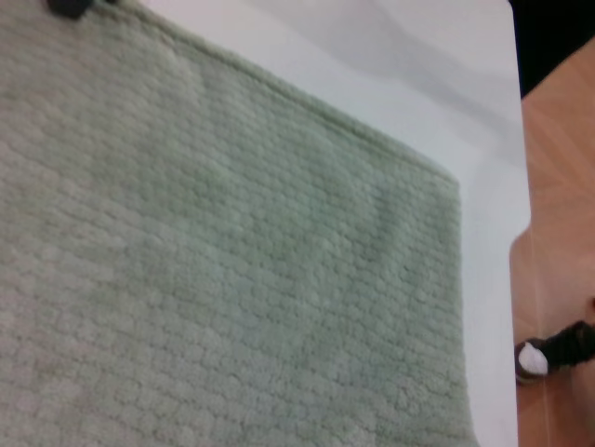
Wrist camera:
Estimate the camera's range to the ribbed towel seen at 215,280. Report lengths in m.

Roughly 0.272 meters.

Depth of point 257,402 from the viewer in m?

That's 0.251 meters.

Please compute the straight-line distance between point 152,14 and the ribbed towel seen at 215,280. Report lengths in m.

About 0.181 meters, straight-line.

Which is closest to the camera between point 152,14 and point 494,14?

I'd say point 152,14.

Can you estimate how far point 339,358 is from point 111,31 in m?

About 0.224 meters apart.

